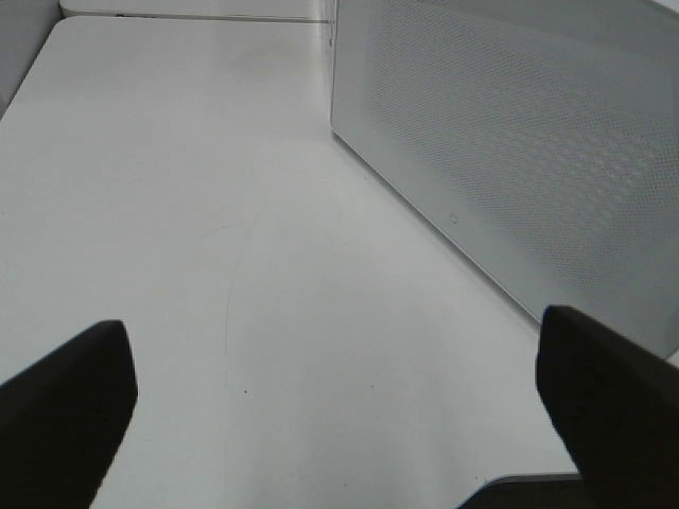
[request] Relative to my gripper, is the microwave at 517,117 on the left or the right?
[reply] right
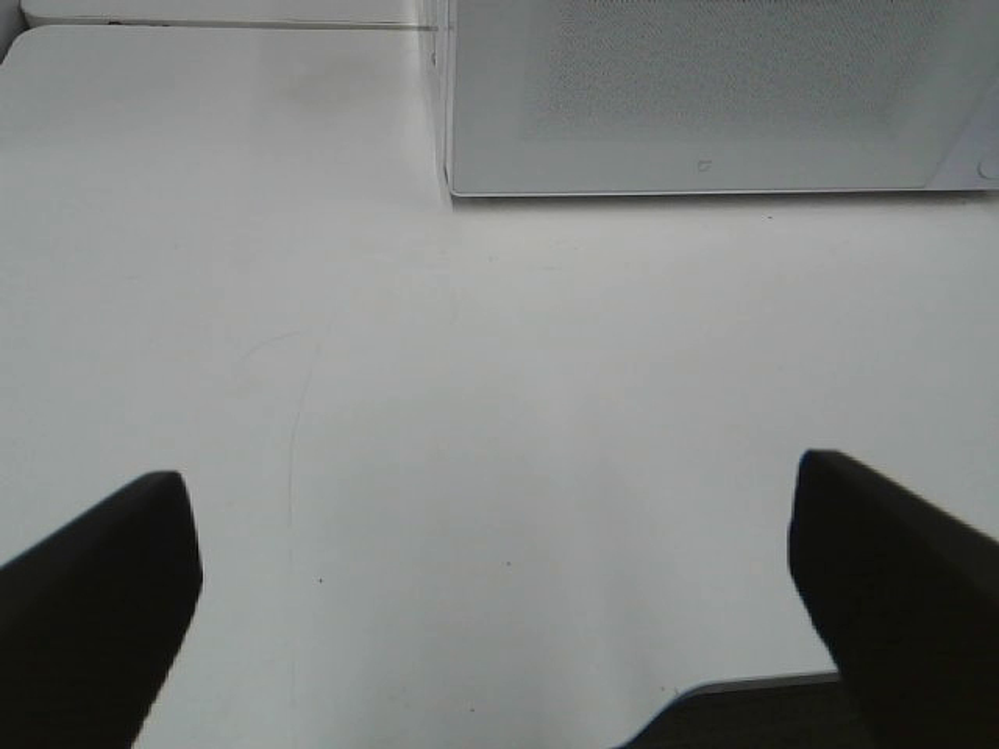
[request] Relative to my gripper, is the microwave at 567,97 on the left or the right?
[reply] right
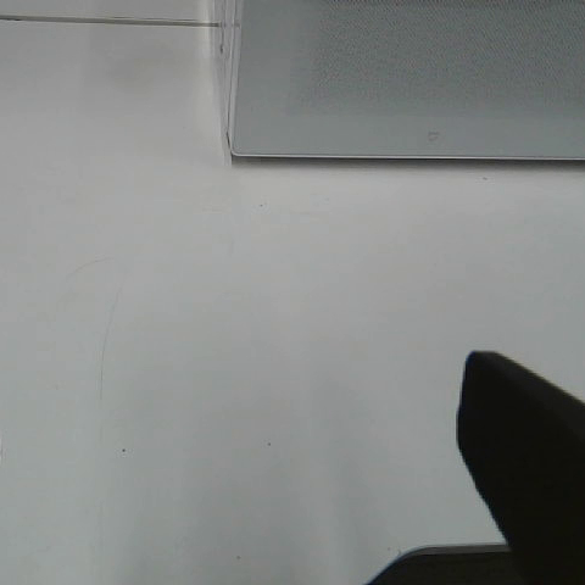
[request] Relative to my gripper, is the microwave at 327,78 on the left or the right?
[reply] right
